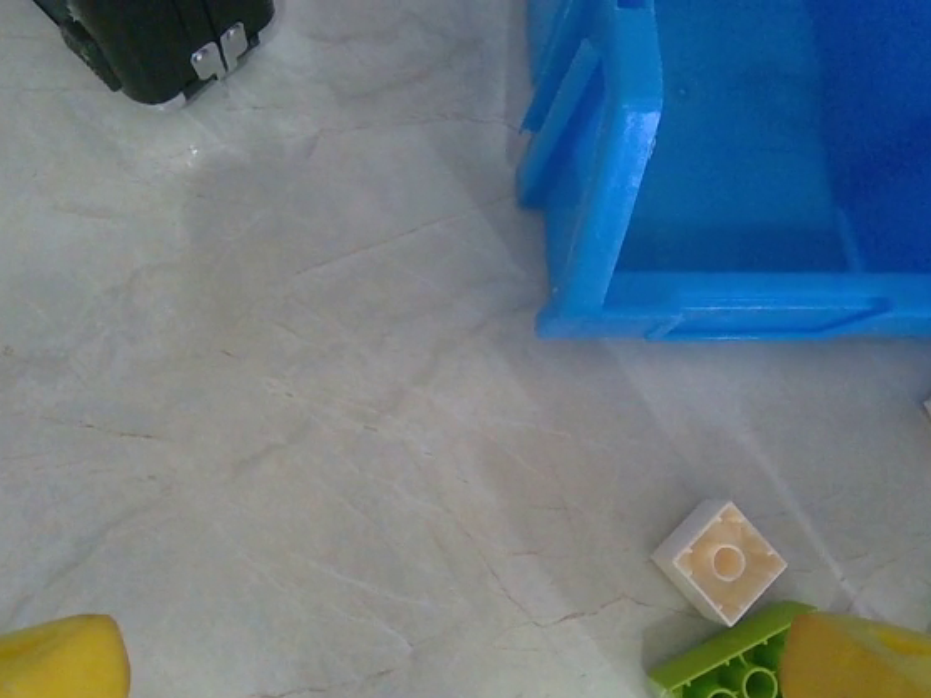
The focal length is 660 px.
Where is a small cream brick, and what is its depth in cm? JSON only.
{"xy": [714, 558], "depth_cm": 23.5}
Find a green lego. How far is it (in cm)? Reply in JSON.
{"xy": [718, 692], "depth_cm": 22.6}
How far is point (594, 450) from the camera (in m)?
0.255
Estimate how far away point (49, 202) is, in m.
0.242
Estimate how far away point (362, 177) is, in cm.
25.8
